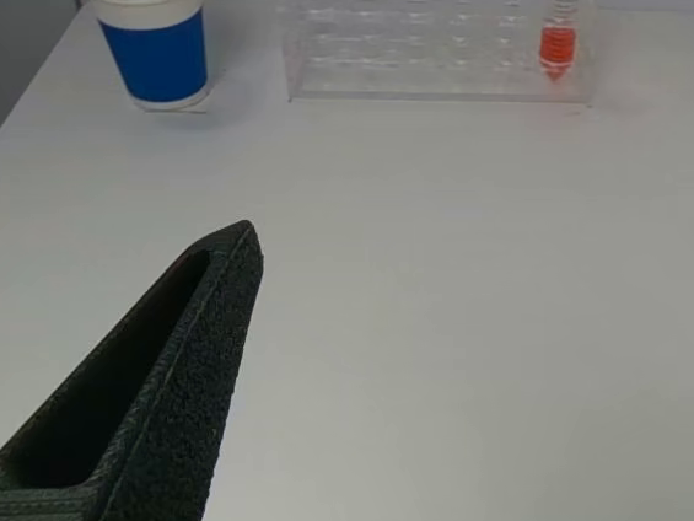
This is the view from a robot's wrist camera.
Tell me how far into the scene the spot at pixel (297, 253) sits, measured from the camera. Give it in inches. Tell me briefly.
The spot at pixel (297, 253) sits 20.4 inches from the camera.
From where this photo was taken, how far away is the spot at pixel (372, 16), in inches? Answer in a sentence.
The z-distance from the camera to the spot at pixel (372, 16) is 26.1 inches.
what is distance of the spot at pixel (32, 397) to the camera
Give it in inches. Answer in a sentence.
The depth at the spot at pixel (32, 397) is 17.9 inches.
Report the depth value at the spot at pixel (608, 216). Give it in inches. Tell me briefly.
The depth of the spot at pixel (608, 216) is 20.5 inches.
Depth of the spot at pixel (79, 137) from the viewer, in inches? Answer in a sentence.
Seen from the camera, the spot at pixel (79, 137) lies at a depth of 24.6 inches.
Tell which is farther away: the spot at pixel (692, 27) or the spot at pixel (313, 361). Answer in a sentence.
Between the spot at pixel (692, 27) and the spot at pixel (313, 361), the one lying at greater depth is the spot at pixel (692, 27).
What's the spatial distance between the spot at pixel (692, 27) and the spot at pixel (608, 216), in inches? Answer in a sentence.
The spot at pixel (692, 27) and the spot at pixel (608, 216) are 12.1 inches apart.
